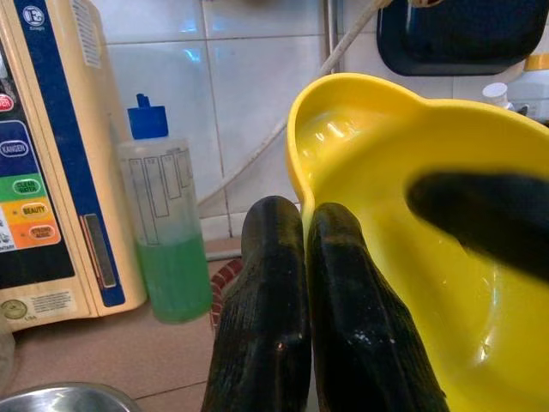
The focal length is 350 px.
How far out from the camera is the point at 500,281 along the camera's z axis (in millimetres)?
148

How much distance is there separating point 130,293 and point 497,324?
287 mm

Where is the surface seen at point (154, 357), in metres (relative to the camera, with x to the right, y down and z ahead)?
(-0.103, 0.126, 0.289)

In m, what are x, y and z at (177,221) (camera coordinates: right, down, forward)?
(-0.088, 0.012, 0.305)

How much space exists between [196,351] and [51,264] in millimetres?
142

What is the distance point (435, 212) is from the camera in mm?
152

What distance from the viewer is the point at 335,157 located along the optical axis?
0.140 meters

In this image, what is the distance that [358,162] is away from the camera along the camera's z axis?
145mm

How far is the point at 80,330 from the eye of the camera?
326mm

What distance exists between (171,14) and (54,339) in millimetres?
385

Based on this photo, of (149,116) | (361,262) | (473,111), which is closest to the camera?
(361,262)

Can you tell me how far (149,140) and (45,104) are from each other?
3.03 inches

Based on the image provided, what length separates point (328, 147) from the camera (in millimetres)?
139

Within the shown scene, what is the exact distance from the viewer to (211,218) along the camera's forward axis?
1.642 ft

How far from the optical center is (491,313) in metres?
0.148

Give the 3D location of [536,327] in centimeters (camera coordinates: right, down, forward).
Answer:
(10.5, 4.8, 13.8)

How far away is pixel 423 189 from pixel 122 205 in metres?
0.244

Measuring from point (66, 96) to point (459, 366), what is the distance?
30.0cm

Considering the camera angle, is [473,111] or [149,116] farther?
[149,116]

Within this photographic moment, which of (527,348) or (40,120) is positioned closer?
(527,348)

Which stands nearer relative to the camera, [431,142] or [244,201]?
[431,142]

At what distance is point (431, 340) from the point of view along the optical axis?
147 millimetres

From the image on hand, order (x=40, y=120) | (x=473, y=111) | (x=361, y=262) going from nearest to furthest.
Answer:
1. (x=361, y=262)
2. (x=473, y=111)
3. (x=40, y=120)
